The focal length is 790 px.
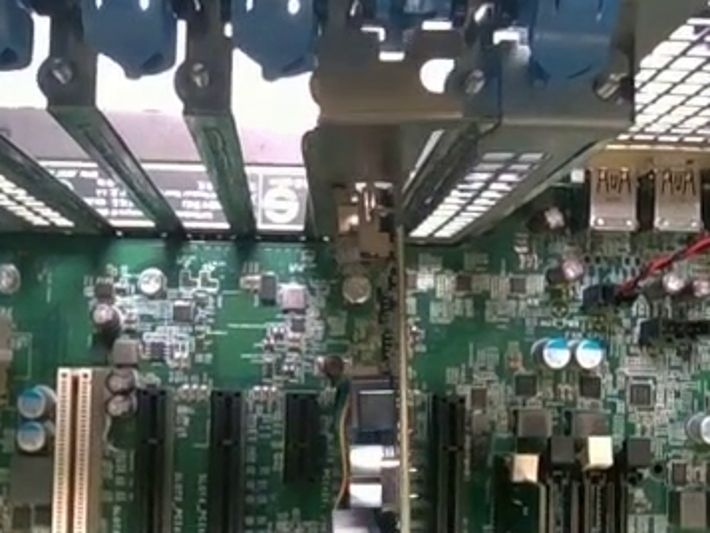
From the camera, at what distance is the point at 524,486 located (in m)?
0.215

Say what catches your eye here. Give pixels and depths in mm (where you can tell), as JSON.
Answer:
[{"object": "gpu", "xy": [370, 444]}, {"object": "silver bracket", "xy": [355, 197], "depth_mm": 178}]

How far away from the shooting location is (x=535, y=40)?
0.111 metres

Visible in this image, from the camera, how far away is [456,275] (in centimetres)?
22.9

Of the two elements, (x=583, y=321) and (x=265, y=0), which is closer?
(x=265, y=0)

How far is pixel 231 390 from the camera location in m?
0.209

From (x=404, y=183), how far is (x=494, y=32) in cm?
4.9

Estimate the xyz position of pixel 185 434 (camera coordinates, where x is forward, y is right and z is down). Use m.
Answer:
(0.216, -0.048, 0.048)

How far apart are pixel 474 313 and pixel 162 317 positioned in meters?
0.090

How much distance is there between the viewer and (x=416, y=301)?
0.227 m

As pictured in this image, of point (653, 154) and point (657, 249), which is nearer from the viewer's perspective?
point (653, 154)

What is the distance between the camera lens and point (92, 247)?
0.725ft

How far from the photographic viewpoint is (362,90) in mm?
120

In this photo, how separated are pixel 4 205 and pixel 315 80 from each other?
0.101 m

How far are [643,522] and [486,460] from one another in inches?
1.92

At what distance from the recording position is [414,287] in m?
0.227

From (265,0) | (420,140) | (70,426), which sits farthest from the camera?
(70,426)

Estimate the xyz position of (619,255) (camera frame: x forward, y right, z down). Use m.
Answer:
(0.233, 0.076, -0.003)
